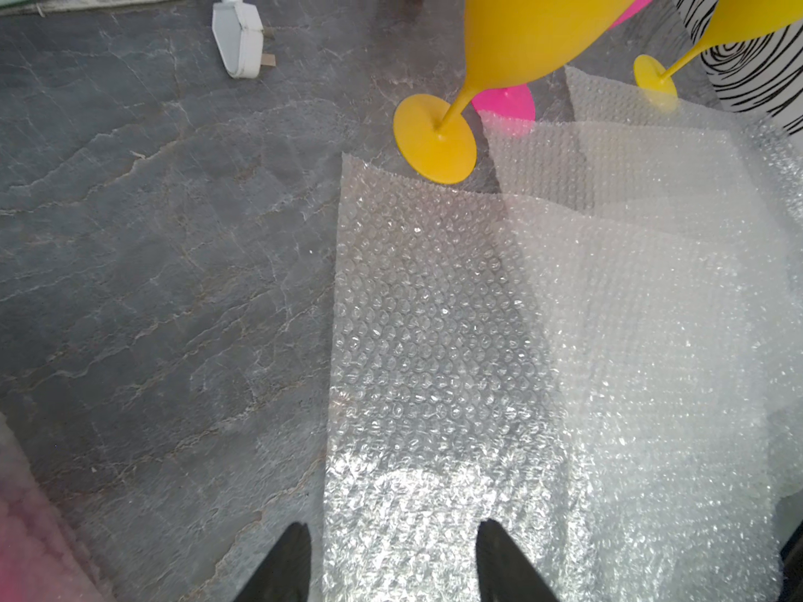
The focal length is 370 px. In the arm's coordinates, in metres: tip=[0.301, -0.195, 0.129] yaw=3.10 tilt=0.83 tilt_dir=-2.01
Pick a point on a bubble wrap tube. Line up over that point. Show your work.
Bubble wrap tube: at (459, 442)
Spot straight below the gripper: (307, 486)
Offset right in the image ≈ 0.095 m
Offset up in the image ≈ 0.022 m
Image right, in the arm's axes = (cos(yaw), sin(yaw)) = (cos(3.10), sin(3.10)) = (-0.999, 0.042)
Image up, in the arm's axes = (-sin(yaw), cos(yaw)) = (-0.042, -0.999)
Move = offset right × image right + offset up × image up = 0.095 × (-0.999, 0.042) + 0.022 × (-0.042, -0.999) = (-0.096, -0.018) m
New position = tip + move = (0.301, -0.195) + (-0.096, -0.018) = (0.205, -0.213) m
Length of the move = √((-0.096)² + (-0.018)²) = 0.098 m
Already lined up (within 0.02 m)? 0.098 ≥ 0.02, so no
